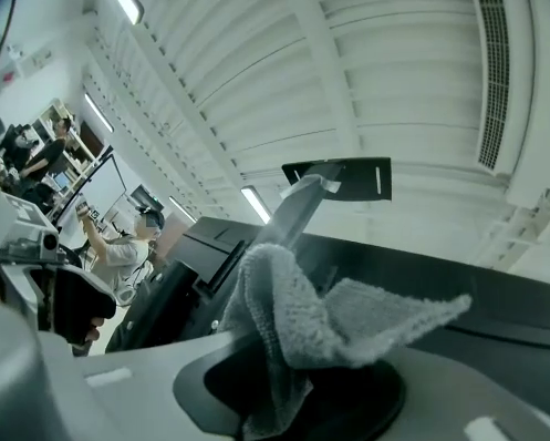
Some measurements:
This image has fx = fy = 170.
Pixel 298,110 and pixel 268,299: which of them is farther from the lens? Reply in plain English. Comparing pixel 298,110 with pixel 268,299, the object at greater depth is pixel 298,110.
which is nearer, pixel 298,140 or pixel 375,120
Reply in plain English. The nearer to the camera, of pixel 298,140 and pixel 375,120, is pixel 375,120.
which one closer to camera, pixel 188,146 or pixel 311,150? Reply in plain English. Of pixel 311,150 and pixel 188,146, the one nearer the lens is pixel 311,150.
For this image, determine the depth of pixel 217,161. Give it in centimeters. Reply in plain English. The camera is separated from pixel 217,161 by 226 cm.
